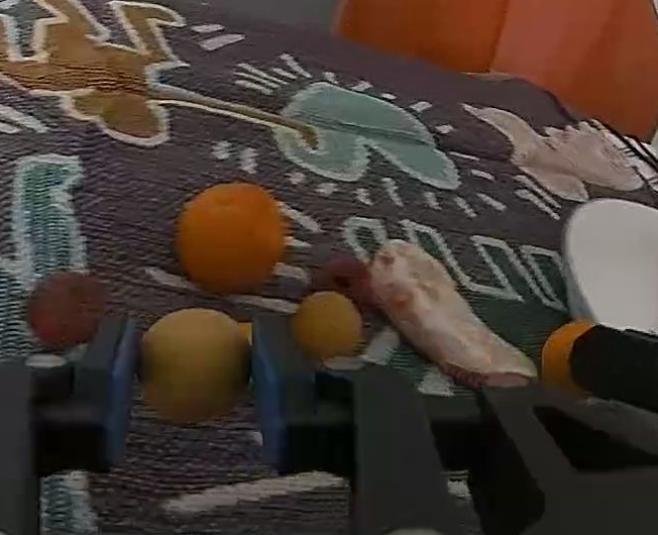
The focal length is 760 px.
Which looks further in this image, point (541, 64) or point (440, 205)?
point (541, 64)

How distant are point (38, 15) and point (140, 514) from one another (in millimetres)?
306

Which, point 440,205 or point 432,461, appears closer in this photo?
point 432,461

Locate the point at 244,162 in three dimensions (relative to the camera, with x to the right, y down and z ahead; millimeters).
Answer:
(-40, -50, 355)

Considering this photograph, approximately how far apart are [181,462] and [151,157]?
0.156 m

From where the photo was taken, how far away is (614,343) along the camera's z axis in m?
0.181

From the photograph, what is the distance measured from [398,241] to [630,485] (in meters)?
0.260

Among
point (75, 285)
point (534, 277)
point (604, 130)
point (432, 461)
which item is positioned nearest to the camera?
point (432, 461)

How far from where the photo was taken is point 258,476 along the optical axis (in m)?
0.226

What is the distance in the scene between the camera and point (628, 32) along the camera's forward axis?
86.7 centimetres

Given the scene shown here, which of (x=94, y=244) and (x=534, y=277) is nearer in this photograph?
(x=94, y=244)

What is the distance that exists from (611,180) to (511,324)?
23.0cm

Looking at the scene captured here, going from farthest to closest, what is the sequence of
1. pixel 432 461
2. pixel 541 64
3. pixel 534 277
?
pixel 541 64 → pixel 534 277 → pixel 432 461

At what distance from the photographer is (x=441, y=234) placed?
0.377m

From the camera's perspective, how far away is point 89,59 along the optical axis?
0.366 m

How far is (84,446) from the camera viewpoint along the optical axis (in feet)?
0.319

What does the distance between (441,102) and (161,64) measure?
210mm

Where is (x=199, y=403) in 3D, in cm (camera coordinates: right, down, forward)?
(-2.4, 2.6, 13.8)

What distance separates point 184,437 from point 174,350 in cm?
9.7

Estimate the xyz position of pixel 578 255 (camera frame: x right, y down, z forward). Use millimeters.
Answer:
(119, -3, 344)

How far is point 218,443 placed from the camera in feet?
0.753

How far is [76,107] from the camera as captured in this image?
0.330 m

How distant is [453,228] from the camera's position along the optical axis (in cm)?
38.7
